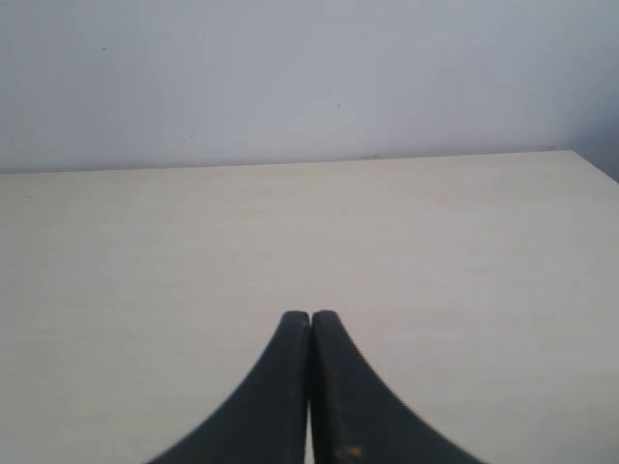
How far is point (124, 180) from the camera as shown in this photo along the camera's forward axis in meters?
0.627

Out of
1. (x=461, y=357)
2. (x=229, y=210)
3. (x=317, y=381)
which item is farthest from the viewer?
(x=229, y=210)

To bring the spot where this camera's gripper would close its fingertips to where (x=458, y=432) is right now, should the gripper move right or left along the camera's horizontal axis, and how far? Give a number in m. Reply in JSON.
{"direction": "right", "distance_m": 0.094}

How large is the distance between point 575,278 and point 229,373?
31.6 centimetres

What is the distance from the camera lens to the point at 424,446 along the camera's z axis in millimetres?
65

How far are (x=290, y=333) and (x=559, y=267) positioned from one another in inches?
16.68

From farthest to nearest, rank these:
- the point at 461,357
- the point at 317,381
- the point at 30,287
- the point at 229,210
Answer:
the point at 229,210
the point at 30,287
the point at 461,357
the point at 317,381

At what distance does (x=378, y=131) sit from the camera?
0.647m

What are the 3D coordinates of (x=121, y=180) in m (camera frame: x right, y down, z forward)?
(-0.244, -0.045, 0.627)

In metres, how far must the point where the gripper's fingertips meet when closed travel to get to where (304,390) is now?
0.032

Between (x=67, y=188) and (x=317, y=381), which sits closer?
(x=317, y=381)

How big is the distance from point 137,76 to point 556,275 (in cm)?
51.4

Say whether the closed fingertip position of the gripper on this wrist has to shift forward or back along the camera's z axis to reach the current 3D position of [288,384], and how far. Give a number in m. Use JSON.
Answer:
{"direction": "back", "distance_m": 0.037}

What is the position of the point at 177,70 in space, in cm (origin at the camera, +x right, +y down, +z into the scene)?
(-16.0, -17.7, 58.8)

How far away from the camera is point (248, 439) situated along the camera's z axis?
0.066 meters

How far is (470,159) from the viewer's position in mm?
659

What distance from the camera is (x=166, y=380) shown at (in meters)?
0.357

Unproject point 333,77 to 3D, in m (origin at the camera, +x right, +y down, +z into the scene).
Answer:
(0.032, -0.172, 0.602)

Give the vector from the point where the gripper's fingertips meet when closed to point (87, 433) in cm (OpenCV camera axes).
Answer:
(-14.8, 11.2, 20.0)

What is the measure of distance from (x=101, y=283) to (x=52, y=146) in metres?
0.277

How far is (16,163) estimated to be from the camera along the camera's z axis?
644mm

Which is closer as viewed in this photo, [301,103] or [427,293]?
[427,293]

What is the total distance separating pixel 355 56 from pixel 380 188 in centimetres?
16.6

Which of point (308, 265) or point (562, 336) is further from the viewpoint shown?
point (308, 265)

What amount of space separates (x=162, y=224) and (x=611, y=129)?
61.0cm

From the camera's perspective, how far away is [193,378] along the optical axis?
35.8 centimetres

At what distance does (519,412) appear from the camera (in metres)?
0.320
